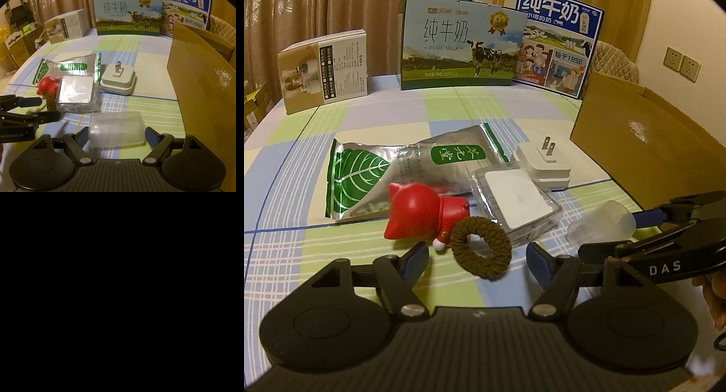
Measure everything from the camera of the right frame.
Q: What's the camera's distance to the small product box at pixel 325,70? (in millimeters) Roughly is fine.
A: The distance from the camera to the small product box at pixel 325,70 is 291 mm.
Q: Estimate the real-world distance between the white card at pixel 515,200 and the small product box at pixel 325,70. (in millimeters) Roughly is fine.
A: Taking depth into account, the white card at pixel 515,200 and the small product box at pixel 325,70 are 398 mm apart.
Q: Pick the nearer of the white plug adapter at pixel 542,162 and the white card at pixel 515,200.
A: Checking the white plug adapter at pixel 542,162 against the white card at pixel 515,200, the one with less depth is the white card.
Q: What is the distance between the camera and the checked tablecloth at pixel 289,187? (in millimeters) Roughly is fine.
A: The camera's distance to the checked tablecloth at pixel 289,187 comes out to 192 mm.
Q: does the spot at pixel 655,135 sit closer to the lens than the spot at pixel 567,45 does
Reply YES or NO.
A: YES
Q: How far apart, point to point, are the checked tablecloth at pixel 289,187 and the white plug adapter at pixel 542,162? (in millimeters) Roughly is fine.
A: In the real scene, the checked tablecloth at pixel 289,187 and the white plug adapter at pixel 542,162 are separated by 295 mm, point to point.
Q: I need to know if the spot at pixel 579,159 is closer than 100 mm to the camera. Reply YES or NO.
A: NO
